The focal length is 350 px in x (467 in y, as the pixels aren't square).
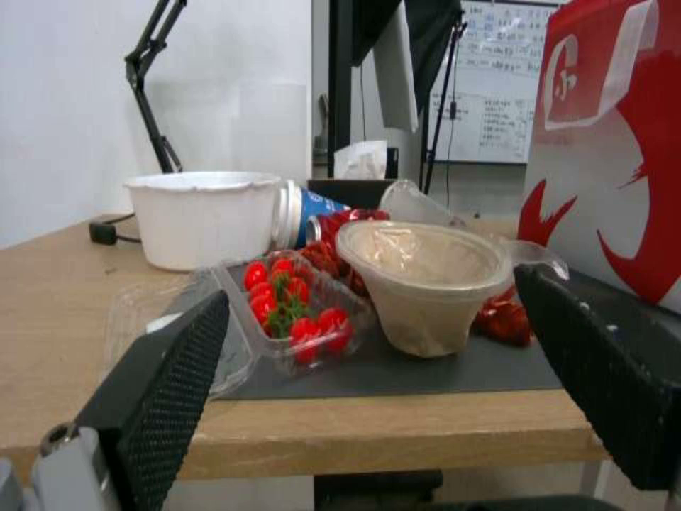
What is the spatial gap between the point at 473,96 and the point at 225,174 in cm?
239.9

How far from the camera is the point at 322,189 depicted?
0.710m

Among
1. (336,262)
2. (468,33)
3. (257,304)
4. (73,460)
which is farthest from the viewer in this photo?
(468,33)

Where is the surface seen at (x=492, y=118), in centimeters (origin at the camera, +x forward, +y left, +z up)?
(260.3, -113.4, 81.0)

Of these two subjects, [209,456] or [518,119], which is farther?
[518,119]

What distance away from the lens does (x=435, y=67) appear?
129.7cm

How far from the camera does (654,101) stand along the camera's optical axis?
14.79 inches

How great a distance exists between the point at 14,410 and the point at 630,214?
1.957 feet

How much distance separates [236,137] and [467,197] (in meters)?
2.597

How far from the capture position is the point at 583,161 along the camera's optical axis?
46.2 cm

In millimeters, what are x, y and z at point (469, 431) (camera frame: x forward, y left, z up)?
(213, -78, -79)

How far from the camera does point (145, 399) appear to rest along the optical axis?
0.071m

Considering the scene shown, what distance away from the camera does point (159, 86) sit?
29.60 inches

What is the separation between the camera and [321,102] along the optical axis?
8.345 ft

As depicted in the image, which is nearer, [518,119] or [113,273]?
[113,273]

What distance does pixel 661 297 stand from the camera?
1.257 ft

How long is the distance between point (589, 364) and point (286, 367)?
19.6 centimetres

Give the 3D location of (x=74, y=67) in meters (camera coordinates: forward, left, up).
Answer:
(0.730, 0.579, 0.314)

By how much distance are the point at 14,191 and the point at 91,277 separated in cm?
54.9

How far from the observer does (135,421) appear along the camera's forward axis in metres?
0.067

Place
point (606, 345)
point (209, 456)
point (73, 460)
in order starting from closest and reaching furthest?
point (73, 460) < point (606, 345) < point (209, 456)

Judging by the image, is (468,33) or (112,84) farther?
(468,33)

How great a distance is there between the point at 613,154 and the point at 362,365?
0.386 m
